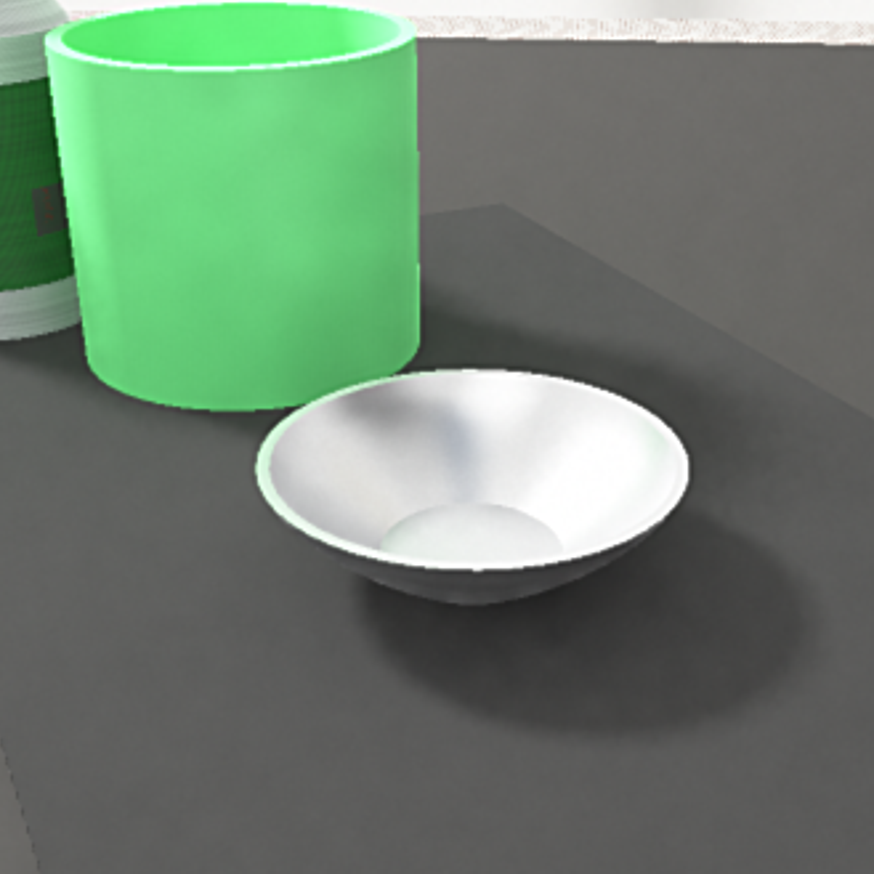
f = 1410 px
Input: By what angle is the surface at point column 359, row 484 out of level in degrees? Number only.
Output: 39
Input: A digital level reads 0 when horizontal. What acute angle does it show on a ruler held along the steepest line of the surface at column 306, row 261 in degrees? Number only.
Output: 90
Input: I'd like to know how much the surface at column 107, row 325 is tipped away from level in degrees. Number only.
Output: 89
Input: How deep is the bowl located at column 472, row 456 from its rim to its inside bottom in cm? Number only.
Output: 2
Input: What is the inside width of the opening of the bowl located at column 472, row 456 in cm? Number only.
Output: 9
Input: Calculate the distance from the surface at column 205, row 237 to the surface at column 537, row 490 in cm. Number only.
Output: 11
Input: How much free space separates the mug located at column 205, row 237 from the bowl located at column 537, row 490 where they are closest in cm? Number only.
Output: 4
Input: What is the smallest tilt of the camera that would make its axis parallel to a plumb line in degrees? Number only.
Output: 64
